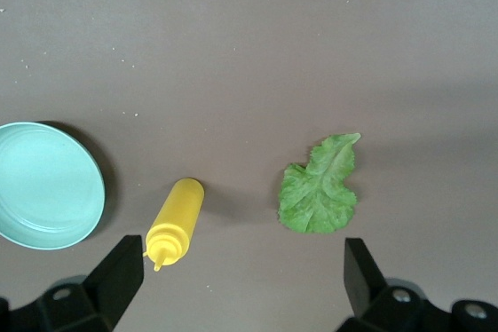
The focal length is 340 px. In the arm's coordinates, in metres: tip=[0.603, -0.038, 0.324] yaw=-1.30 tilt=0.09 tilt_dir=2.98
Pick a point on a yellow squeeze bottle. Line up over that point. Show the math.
Yellow squeeze bottle: pixel (169, 234)
Where the gripper would land: (268, 117)
Error right in the picture ≈ -0.101 m
Error up in the picture ≈ -0.098 m
Picture right, in the arm's axes = (cos(yaw), sin(yaw)) = (cos(-1.30), sin(-1.30)) = (0.267, -0.964)
Picture up, in the arm's axes = (-sin(yaw), cos(yaw)) = (0.964, 0.267)
Move = error right × picture right + error up × picture up = -0.101 × (0.267, -0.964) + (-0.098) × (0.964, 0.267) = (-0.121, 0.071) m
New position = tip + move = (0.603, -0.038) + (-0.121, 0.071) = (0.482, 0.033) m
Length of the move = √((-0.121)² + 0.071²) = 0.140 m
Lined up before moving (within 0.02 m)? 0.140 ≥ 0.02, so no
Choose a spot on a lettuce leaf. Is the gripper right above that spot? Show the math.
Lettuce leaf: pixel (317, 203)
Where the gripper would land: (268, 117)
Error right in the picture ≈ 0.069 m
Error up in the picture ≈ -0.127 m
Picture right, in the arm's axes = (cos(yaw), sin(yaw)) = (cos(-1.30), sin(-1.30)) = (0.267, -0.964)
Picture up, in the arm's axes = (-sin(yaw), cos(yaw)) = (0.964, 0.267)
Move = error right × picture right + error up × picture up = 0.069 × (0.267, -0.964) + (-0.127) × (0.964, 0.267) = (-0.104, -0.100) m
New position = tip + move = (0.603, -0.038) + (-0.104, -0.100) = (0.499, -0.138) m
Length of the move = √((-0.104)² + (-0.100)²) = 0.144 m
Lined up (within 0.02 m)? 0.144 ≥ 0.02, so no
